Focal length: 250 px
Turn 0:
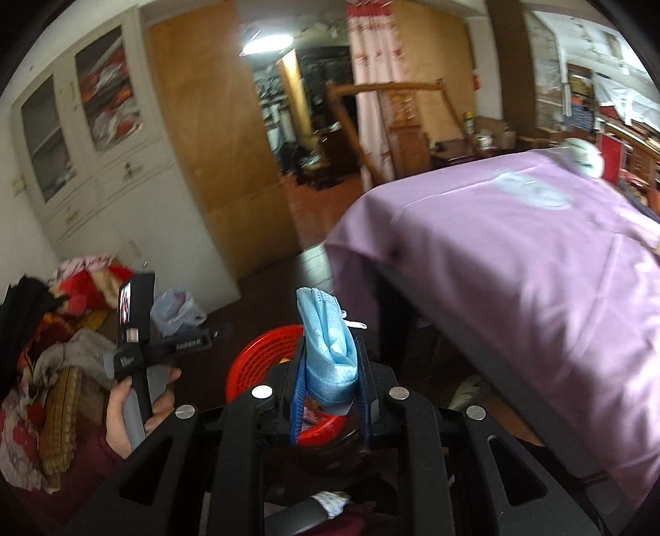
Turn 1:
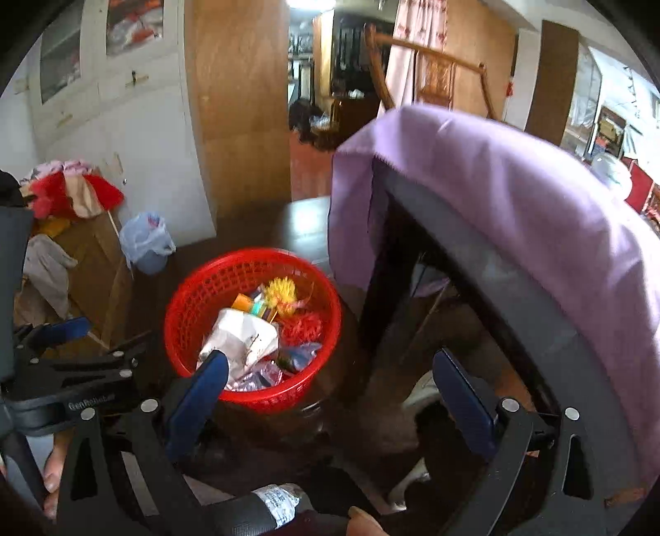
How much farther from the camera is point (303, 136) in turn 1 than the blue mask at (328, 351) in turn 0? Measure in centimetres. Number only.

289.2

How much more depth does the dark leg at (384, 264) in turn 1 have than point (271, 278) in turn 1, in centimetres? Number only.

6.7

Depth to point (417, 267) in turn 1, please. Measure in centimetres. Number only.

38.4

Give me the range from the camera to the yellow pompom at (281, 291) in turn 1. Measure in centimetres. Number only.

32.7

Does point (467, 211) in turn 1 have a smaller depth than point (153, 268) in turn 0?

Yes.

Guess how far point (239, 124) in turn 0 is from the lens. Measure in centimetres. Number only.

122.0

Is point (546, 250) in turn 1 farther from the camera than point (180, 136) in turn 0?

No.

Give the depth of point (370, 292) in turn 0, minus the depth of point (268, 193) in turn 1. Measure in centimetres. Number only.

-102.8

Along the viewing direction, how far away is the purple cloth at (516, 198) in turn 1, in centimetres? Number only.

14.3

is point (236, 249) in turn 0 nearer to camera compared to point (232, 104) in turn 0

No.

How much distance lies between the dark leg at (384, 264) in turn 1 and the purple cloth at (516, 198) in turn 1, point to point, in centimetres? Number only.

27.8

